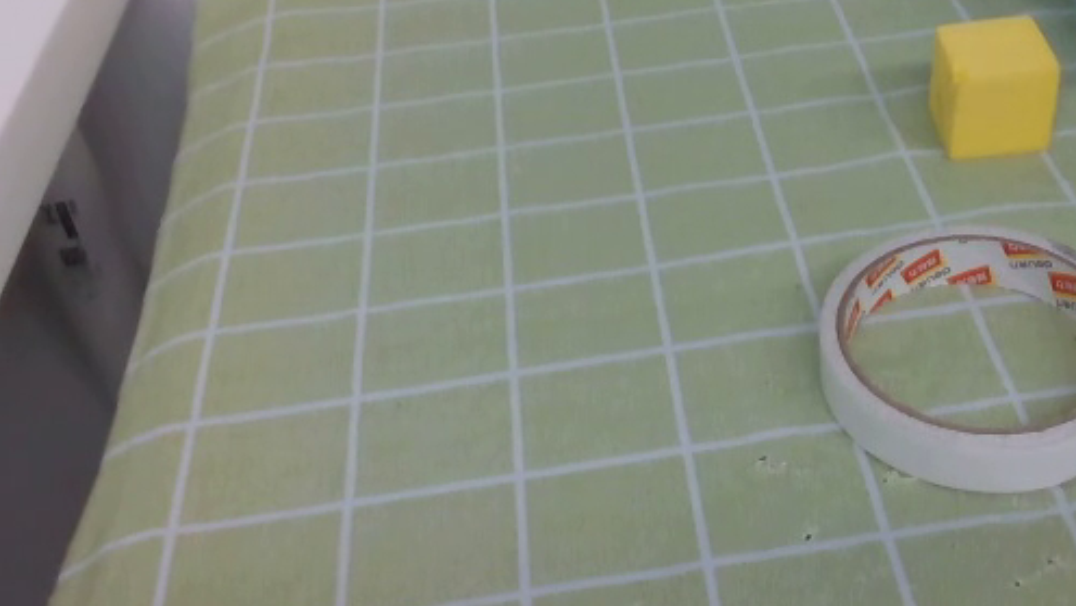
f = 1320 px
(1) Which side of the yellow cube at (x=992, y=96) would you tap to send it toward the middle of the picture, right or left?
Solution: right
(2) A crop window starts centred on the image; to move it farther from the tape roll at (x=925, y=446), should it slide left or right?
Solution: left
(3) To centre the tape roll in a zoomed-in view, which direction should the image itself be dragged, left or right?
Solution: left
